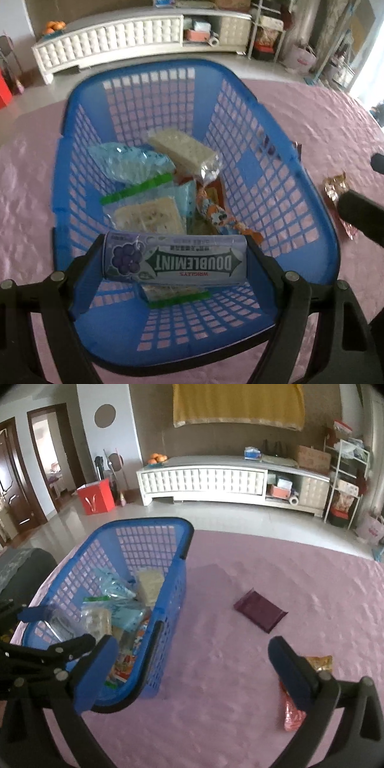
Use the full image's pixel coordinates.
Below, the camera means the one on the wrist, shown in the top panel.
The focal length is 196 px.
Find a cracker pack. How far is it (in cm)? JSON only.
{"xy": [183, 148], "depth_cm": 23.1}
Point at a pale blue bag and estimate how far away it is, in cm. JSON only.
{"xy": [129, 164], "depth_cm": 18.2}
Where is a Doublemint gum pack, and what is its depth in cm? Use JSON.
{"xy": [193, 261], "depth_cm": 9.6}
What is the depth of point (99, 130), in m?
0.218
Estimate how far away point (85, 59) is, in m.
1.137
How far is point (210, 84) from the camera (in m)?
0.211
